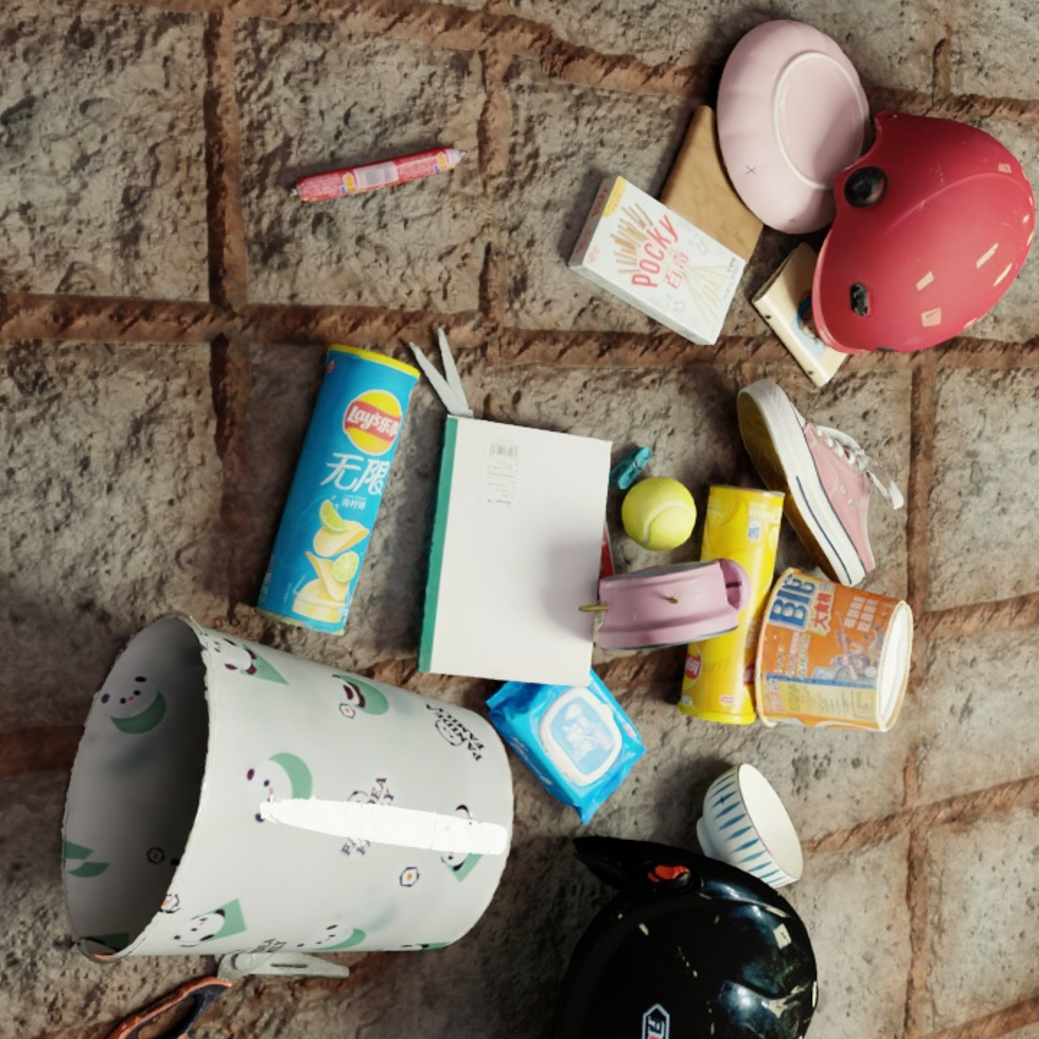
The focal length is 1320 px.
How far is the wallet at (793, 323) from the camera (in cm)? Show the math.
Edges: (776, 269), (846, 360)
True size ≈ 10.8 cm
Size in pixels = sqrt((846 - 776)^2 + (360 - 269)^2) = 115 px
Depth = focal length * true size / size in pixels = 1320 * 10.8 / 115 = 124.0 cm
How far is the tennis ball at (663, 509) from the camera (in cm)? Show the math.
Edges: (620, 513), (697, 513)
True size ≈ 6.7 cm
Size in pixels = 697 - 620 = 77 px
Depth = focal length * true size / size in pixels = 1320 * 6.7 / 77 = 114.9 cm
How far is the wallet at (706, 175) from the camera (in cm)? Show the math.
Edges: (689, 122), (749, 260)
True size ≈ 13.6 cm
Size in pixels = sqrt((749 - 689)^2 + (260 - 122)^2) = 150 px
Depth = focal length * true size / size in pixels = 1320 * 13.6 / 150 = 119.7 cm
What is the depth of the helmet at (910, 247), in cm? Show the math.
Edges: (910, 114), (910, 353)
True size ≈ 22.1 cm
Size in pixels = 353 - 114 = 239 px
Depth = focal length * true size / size in pixels = 1320 * 22.1 / 239 = 122.1 cm
